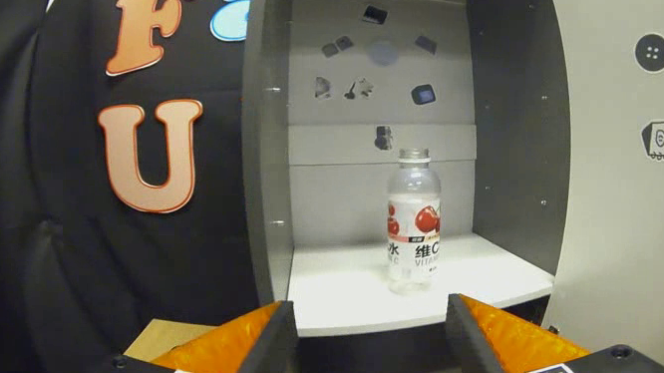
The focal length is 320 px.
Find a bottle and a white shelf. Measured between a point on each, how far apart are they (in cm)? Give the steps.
Bottle: pixel (413, 220), depth ≈ 35.9 cm
White shelf: pixel (346, 291), depth ≈ 39.0 cm
Offset across the image ≈ 14.1 cm
Depth offset = 39.0 - 35.9 = 3.1 cm
Straight-line distance = √(offset across the image² + depth offset²) = √(14.1² + 3.1²) = 14.4 cm
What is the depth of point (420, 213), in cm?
35.7
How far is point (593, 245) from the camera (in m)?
0.293
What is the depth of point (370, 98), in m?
0.581
